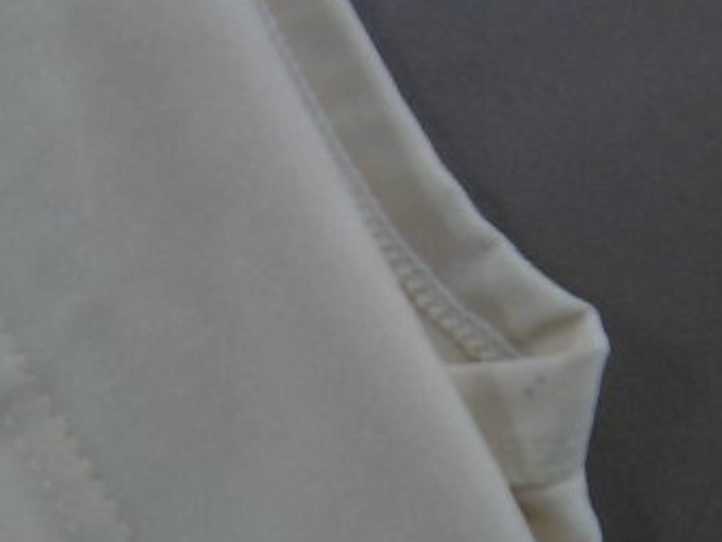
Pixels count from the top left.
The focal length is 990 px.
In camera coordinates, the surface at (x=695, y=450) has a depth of 150 millimeters.
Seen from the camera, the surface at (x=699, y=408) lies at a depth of 151 millimeters.
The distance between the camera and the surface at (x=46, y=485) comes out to 133 millimeters.
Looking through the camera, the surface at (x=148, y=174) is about 140 millimeters away.
